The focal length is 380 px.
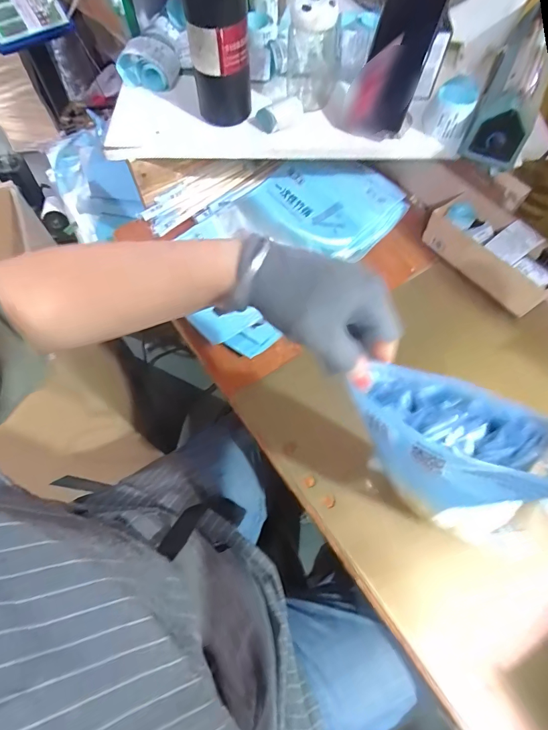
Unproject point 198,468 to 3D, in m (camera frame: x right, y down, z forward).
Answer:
(-0.105, 0.144, 0.528)

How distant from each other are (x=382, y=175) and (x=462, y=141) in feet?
0.401

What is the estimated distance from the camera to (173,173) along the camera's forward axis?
635 mm

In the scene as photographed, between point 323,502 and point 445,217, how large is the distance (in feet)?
1.541

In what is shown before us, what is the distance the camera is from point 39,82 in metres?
1.213

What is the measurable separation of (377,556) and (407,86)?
648mm

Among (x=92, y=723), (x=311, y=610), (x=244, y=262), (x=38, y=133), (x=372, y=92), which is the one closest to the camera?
(x=92, y=723)

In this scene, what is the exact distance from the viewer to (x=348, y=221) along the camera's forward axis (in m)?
0.635

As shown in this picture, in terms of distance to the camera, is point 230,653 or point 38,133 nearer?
point 230,653

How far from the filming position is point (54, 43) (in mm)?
1258

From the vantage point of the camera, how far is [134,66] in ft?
1.966

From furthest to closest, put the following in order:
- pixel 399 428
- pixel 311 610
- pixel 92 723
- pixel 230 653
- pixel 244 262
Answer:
pixel 311 610, pixel 230 653, pixel 399 428, pixel 244 262, pixel 92 723

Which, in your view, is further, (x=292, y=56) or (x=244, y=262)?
(x=292, y=56)

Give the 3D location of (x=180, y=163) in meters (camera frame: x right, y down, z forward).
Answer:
(-0.153, -0.330, 0.619)

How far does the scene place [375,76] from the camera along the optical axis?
54.9cm

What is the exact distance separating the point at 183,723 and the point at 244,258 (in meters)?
0.252

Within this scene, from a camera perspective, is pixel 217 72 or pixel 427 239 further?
pixel 427 239

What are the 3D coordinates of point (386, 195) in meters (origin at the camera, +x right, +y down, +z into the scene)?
(0.188, -0.284, 0.632)

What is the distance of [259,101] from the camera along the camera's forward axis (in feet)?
2.092

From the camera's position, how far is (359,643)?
43.7cm

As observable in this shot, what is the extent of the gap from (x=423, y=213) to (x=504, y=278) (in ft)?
0.671

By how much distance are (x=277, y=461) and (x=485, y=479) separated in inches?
11.21

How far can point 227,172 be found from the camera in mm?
671
